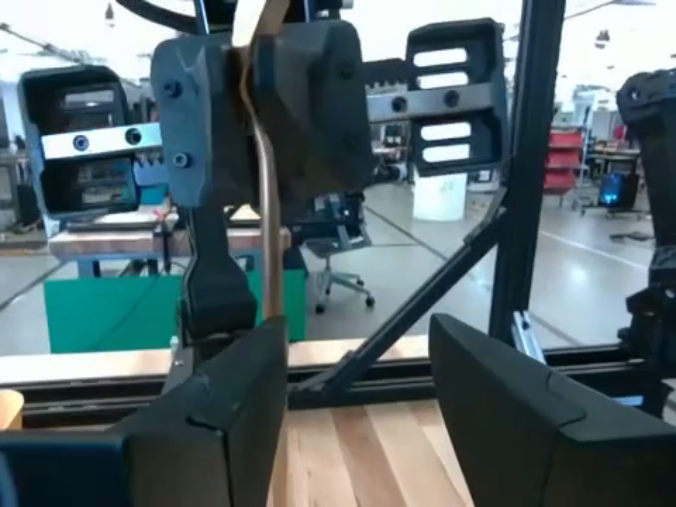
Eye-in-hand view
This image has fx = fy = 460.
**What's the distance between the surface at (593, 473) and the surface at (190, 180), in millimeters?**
140 mm.

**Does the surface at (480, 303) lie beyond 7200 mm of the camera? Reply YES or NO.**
NO.

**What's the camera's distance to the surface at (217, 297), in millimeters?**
496 mm.

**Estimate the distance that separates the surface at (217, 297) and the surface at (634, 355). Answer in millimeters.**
576 mm.

